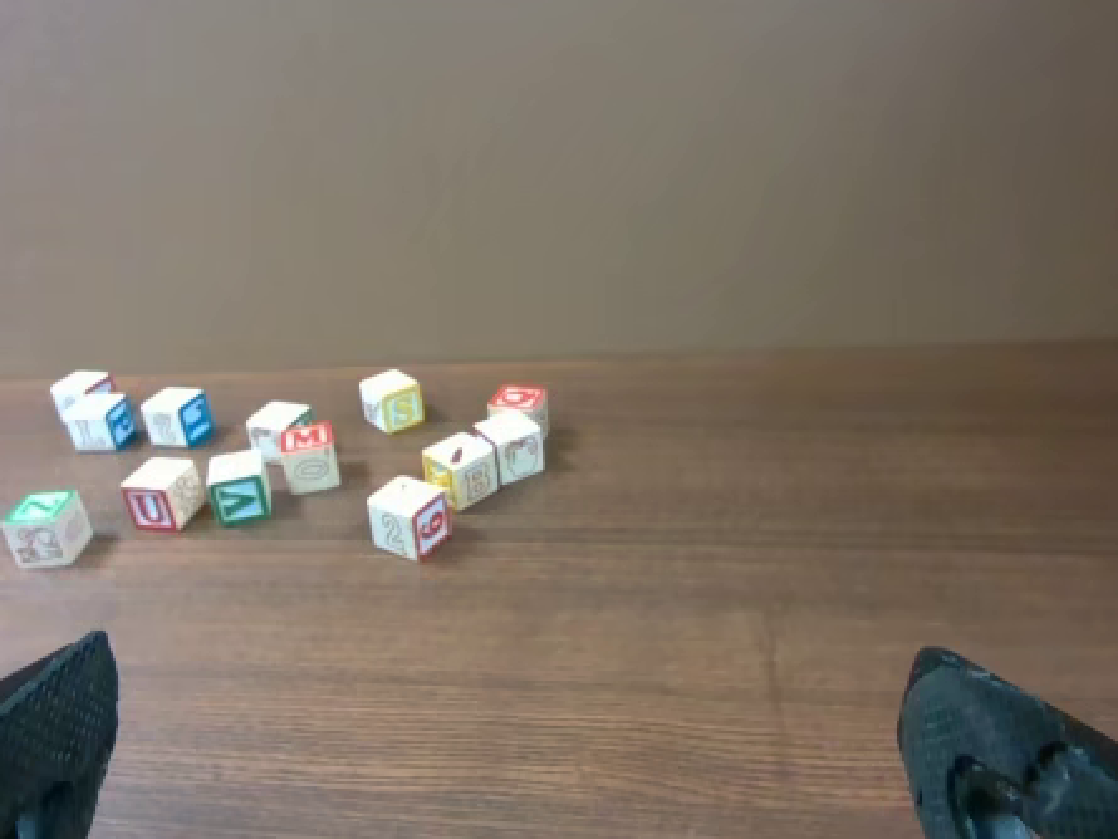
Operator: Before I do anything, I need to know how wide the cream cube at pixel (408, 506) is. Answer in m. Digits only.
Robot: 0.044
Operator: Let me know the depth of the cream cube at pixel (408, 506). Answer in m. Digits only.
Robot: 0.415
